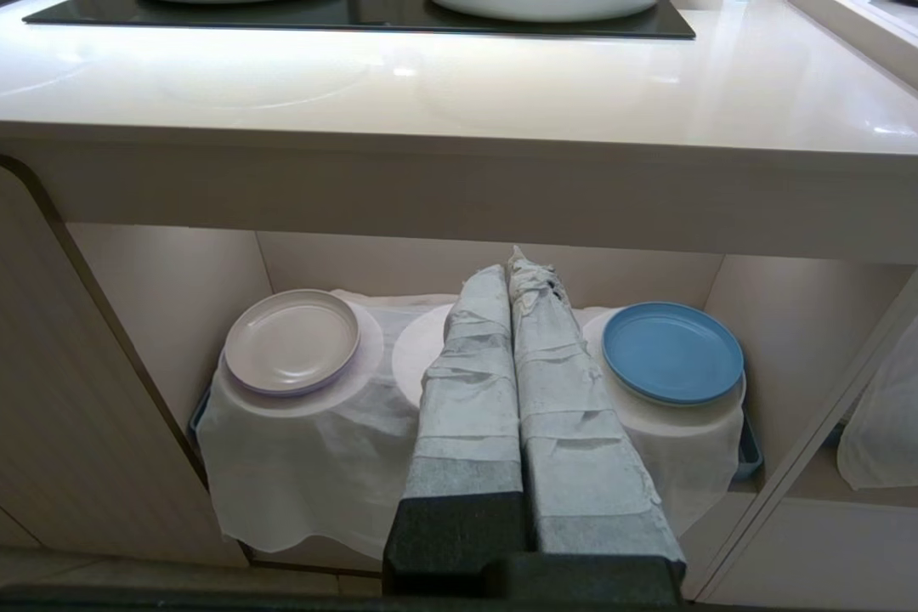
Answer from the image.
(1) For my lab report, what is the width of the cream plate located at [291, 340]? (in mm)
Solution: 192 mm
(2) In this picture, how far from the camera is the cream plate located at [291, 340]? (in mm)
Solution: 814 mm
(3) How far is the blue plate located at [670, 349] from me, looking through this camera? (in mm)
Solution: 801 mm
